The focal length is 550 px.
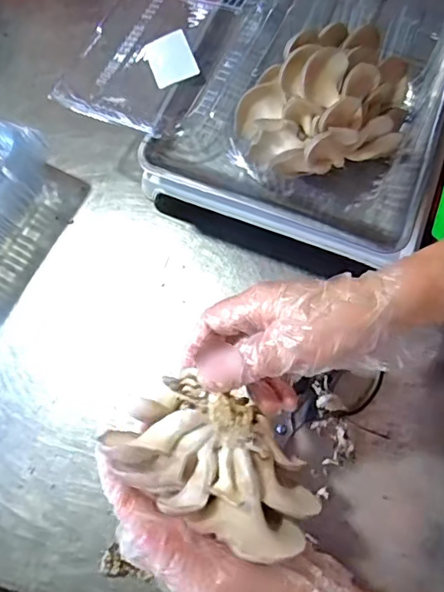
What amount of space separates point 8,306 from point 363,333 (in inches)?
15.26

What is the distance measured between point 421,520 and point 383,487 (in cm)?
4.0

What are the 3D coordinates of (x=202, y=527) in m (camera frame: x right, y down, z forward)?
(-0.010, 0.132, 0.346)

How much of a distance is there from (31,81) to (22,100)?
2.5cm

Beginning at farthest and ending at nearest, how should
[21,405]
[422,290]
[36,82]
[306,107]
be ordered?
[36,82] → [21,405] → [306,107] → [422,290]

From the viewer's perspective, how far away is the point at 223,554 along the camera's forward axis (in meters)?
0.335

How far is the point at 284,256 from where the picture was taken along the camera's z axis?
53.9 cm

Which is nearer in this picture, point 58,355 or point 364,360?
point 364,360

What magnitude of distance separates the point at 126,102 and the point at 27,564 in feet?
1.328

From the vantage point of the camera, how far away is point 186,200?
51.1 cm

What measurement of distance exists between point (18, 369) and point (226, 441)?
11.02 inches

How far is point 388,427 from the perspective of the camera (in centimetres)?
50.9

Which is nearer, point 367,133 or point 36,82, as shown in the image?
point 367,133

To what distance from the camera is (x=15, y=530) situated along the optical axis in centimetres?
51.6

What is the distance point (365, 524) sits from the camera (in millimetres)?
495

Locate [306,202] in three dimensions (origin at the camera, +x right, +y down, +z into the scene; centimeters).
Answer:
(7.1, -8.0, 45.0)

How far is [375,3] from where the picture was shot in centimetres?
50.4

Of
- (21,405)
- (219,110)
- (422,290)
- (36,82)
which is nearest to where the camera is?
(422,290)

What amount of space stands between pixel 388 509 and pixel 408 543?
0.029 m

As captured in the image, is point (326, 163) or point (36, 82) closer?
point (326, 163)

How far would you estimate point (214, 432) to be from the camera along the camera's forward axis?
345 mm

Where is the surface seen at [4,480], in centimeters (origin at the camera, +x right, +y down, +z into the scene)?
(-18.8, 15.7, 52.5)

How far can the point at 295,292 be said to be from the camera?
33.4 centimetres
